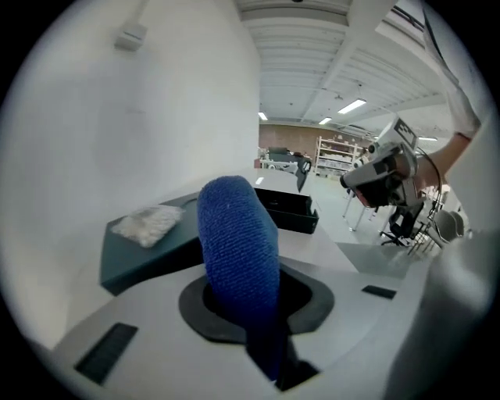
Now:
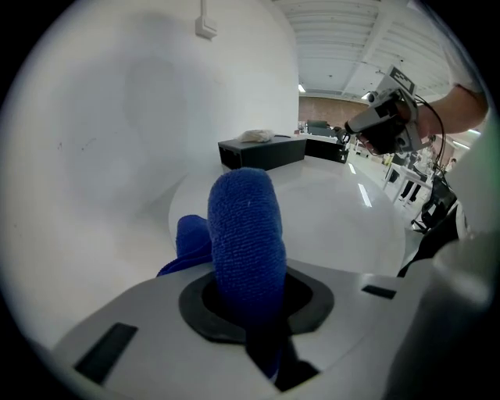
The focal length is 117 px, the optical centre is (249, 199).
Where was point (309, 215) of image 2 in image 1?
out of view
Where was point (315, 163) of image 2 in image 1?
hidden
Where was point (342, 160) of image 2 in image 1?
[308, 231]
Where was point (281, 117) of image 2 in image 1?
[237, 148]
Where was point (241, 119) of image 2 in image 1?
[172, 159]
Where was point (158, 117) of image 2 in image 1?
out of view
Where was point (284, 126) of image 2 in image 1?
[241, 157]
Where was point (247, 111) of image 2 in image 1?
[183, 147]
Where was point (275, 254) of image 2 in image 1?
on the gripper
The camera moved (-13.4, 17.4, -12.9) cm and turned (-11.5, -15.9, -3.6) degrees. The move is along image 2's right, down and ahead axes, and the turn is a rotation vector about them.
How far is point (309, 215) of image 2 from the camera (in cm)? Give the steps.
In image 1: out of view, so can't triangulate
Estimated depth ≈ 17.2 cm
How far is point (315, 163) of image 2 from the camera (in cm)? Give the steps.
In image 1: hidden, so can't triangulate
Estimated depth ≈ 34.0 cm
